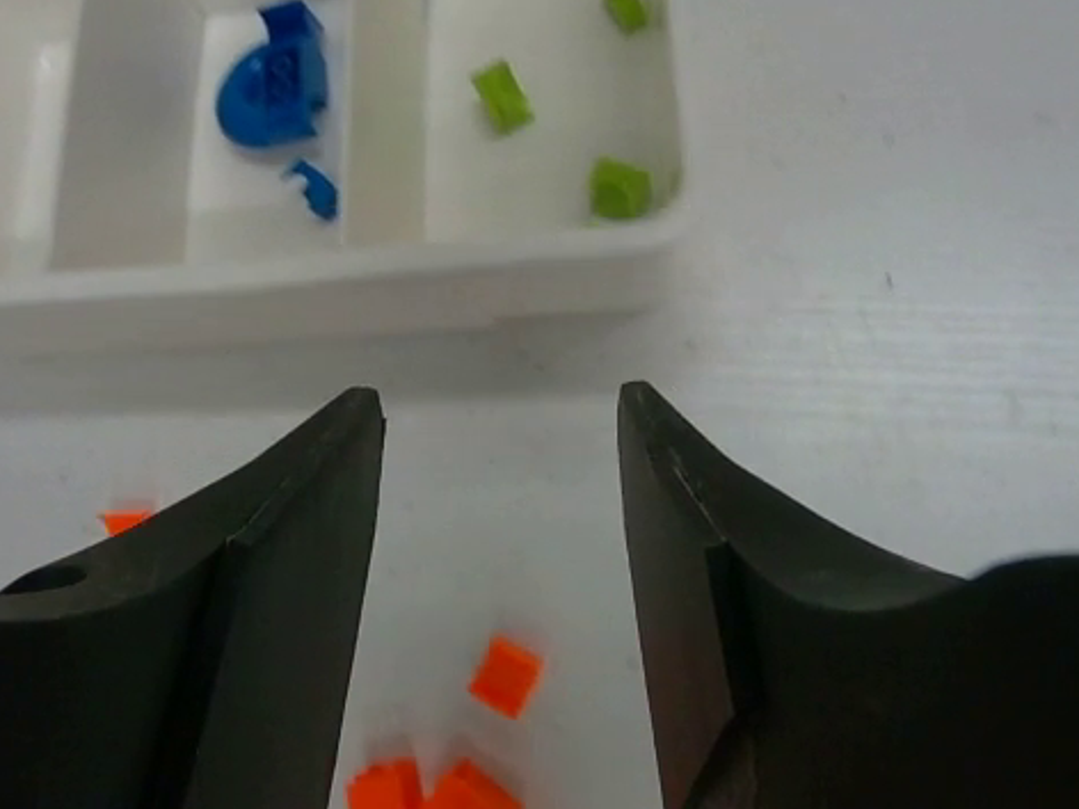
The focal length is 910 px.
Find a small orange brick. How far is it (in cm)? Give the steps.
Position in the image: (508, 675)
Endpoints: (492, 706), (521, 647)
Span in pixels = sqrt((521 - 492)^2 + (706 - 647)^2) = 66 px
Real span ≈ 1.9 cm
Distance = focal length * real span / span in pixels = 910 * 1.9 / 66 = 26.2 cm
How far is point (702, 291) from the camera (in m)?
0.272
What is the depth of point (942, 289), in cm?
25.7
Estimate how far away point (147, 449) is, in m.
0.299
